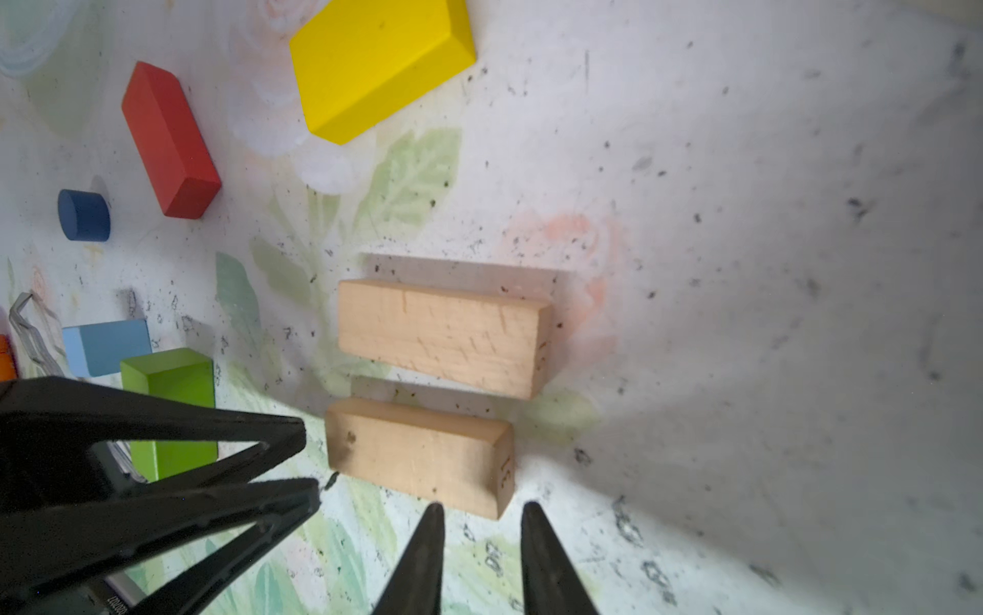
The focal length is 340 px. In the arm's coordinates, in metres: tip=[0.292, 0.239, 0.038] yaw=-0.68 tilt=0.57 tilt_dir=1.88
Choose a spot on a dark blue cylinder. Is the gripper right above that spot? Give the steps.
Dark blue cylinder: at (83, 212)
Spot straight below the gripper: (497, 497)
Gap right in the picture ≈ -0.290 m
Gap up in the picture ≈ 0.097 m
Picture right, in the arm's axes = (cos(yaw), sin(yaw)) = (cos(-0.68), sin(-0.68)) = (0.778, -0.629)
Picture up, in the arm's axes = (-sin(yaw), cos(yaw)) = (0.629, 0.778)
Move = gap right * picture right + gap up * picture up = -0.290 * (0.778, -0.629) + 0.097 * (0.629, 0.778) = (-0.165, 0.258) m
New position = tip + move = (0.292, 0.239) + (-0.165, 0.258) = (0.127, 0.497) m
Distance to move = sqrt((-0.165)^2 + 0.258^2) = 0.306 m
Lined up (within 0.02 m)? 0.306 >= 0.02, so no
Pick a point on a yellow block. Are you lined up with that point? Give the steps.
Yellow block: at (374, 52)
Spot straight below the gripper: (497, 497)
Gap right in the picture ≈ -0.040 m
Gap up in the picture ≈ 0.123 m
Picture right, in the arm's axes = (cos(yaw), sin(yaw)) = (cos(-0.68), sin(-0.68)) = (0.778, -0.629)
Picture up, in the arm's axes = (-sin(yaw), cos(yaw)) = (0.629, 0.778)
Move = gap right * picture right + gap up * picture up = -0.040 * (0.778, -0.629) + 0.123 * (0.629, 0.778) = (0.046, 0.121) m
New position = tip + move = (0.292, 0.239) + (0.046, 0.121) = (0.338, 0.360) m
Distance to move = sqrt(0.046^2 + 0.121^2) = 0.129 m
Lined up (within 0.02 m)? 0.129 >= 0.02, so no
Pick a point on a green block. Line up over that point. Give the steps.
Green block: at (172, 374)
Spot straight below the gripper: (497, 497)
Gap right in the picture ≈ -0.182 m
Gap up in the picture ≈ 0.014 m
Picture right, in the arm's axes = (cos(yaw), sin(yaw)) = (cos(-0.68), sin(-0.68)) = (0.778, -0.629)
Picture up, in the arm's axes = (-sin(yaw), cos(yaw)) = (0.629, 0.778)
Move = gap right * picture right + gap up * picture up = -0.182 * (0.778, -0.629) + 0.014 * (0.629, 0.778) = (-0.133, 0.125) m
New position = tip + move = (0.292, 0.239) + (-0.133, 0.125) = (0.159, 0.364) m
Distance to move = sqrt((-0.133)^2 + 0.125^2) = 0.183 m
Lined up to begin with (within 0.02 m)? 0.183 >= 0.02, so no
